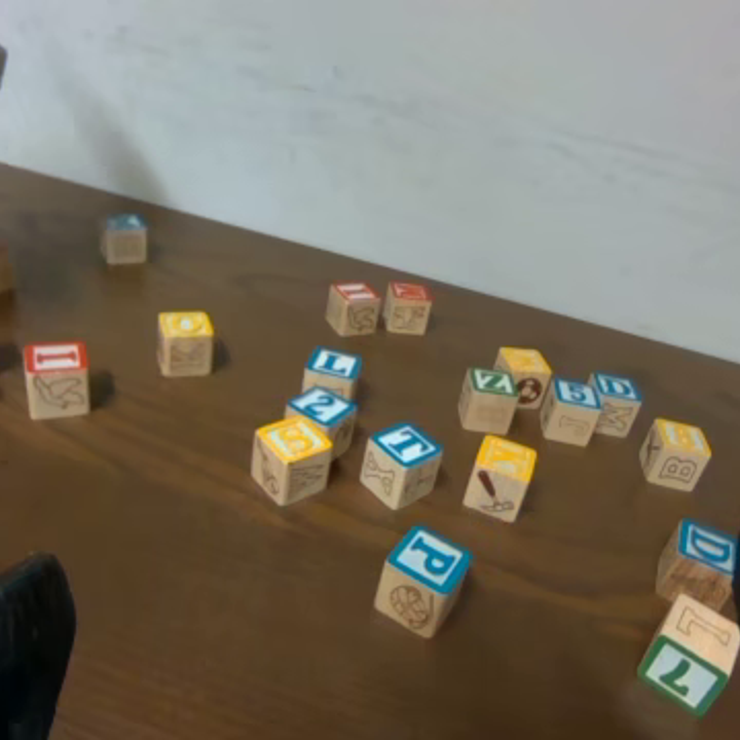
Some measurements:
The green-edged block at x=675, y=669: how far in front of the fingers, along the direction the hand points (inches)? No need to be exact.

Along where the gripper points, the separation between its tips and the green-edged block at x=675, y=669 is 5 in.

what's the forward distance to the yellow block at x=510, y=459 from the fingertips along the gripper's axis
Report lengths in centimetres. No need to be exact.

Only counting the approach direction, the yellow block at x=510, y=459 is forward of the fingertip plane by 24 cm.

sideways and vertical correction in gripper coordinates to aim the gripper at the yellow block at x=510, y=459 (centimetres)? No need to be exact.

Aligning the claw with the yellow block at x=510, y=459 in the gripper frame takes 6 cm to the right and 12 cm down.

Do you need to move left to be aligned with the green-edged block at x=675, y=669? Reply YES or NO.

NO

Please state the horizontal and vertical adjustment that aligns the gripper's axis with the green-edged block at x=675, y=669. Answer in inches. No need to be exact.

To line the gripper up with the green-edged block at x=675, y=669 in its own frame, it should move 5 in to the right and 6 in down.

